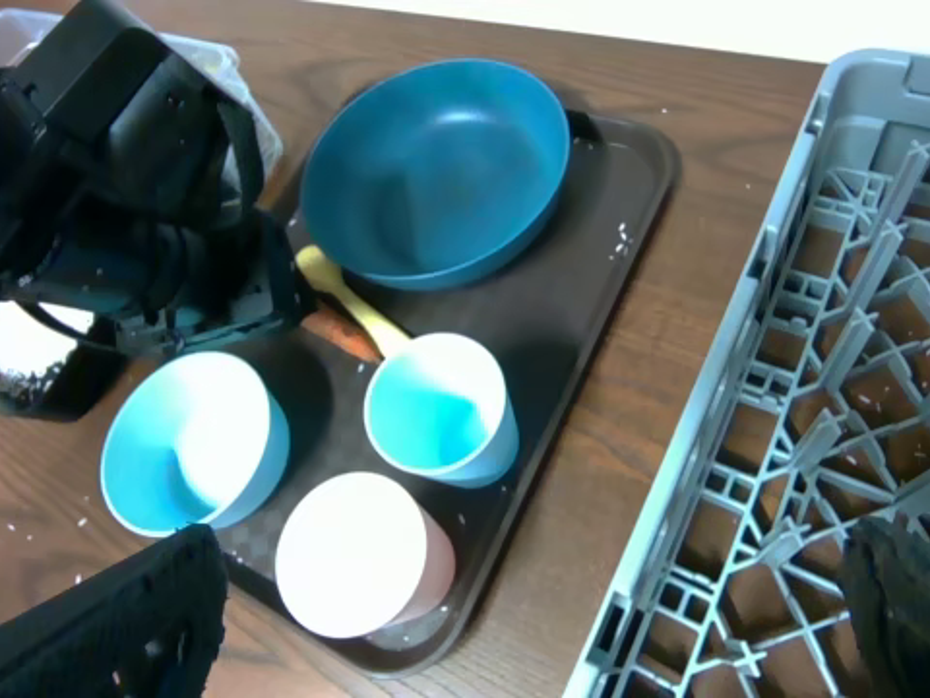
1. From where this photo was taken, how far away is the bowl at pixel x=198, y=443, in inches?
17.6
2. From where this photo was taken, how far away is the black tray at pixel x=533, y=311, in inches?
17.1
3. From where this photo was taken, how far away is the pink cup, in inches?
12.0
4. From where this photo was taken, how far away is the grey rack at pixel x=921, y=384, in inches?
13.8
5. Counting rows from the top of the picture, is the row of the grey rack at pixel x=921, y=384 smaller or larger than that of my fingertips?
smaller
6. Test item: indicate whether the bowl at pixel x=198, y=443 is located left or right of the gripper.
left
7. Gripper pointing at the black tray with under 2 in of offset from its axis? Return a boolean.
false
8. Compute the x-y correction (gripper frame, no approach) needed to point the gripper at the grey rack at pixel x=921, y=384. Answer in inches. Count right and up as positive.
(+8.8, -3.7)
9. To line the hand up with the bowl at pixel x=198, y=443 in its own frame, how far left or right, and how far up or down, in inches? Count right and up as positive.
(-9.1, -7.0)
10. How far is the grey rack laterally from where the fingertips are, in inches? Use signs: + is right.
+8.8
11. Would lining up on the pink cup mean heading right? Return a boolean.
false
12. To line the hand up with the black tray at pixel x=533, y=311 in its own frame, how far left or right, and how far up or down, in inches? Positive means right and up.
(+0.3, -3.4)
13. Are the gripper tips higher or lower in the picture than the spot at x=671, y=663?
higher
